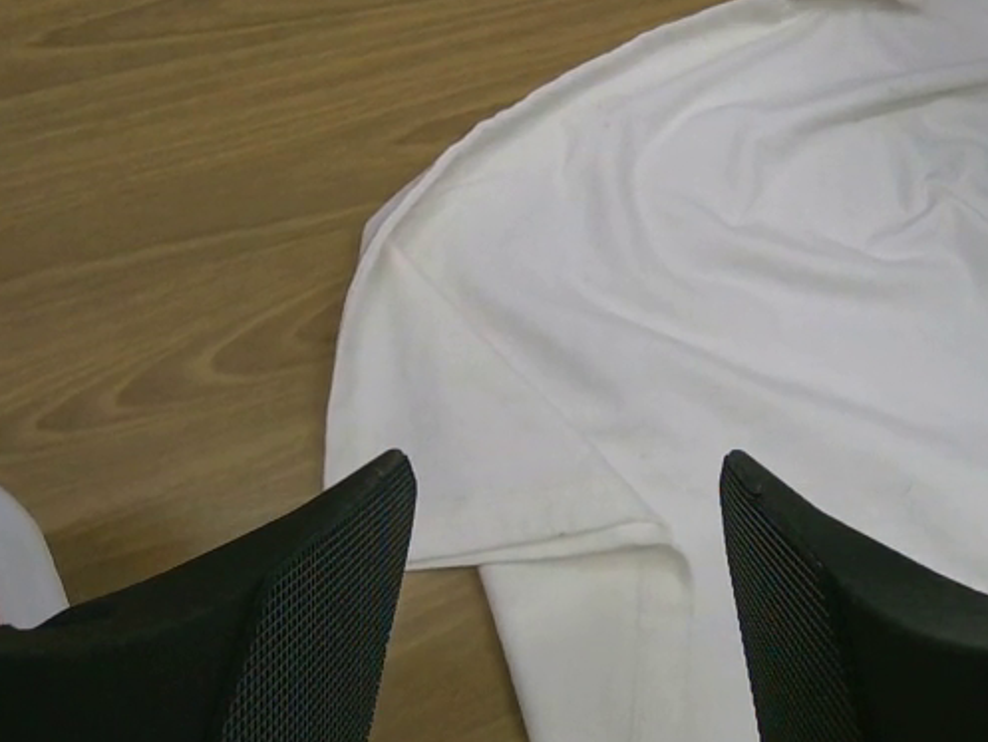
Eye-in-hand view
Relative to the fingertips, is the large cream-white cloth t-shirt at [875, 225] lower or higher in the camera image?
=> higher
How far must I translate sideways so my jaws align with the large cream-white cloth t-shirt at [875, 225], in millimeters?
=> 152 to the right
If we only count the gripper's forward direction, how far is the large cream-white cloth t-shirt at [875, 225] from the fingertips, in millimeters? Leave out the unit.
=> 234
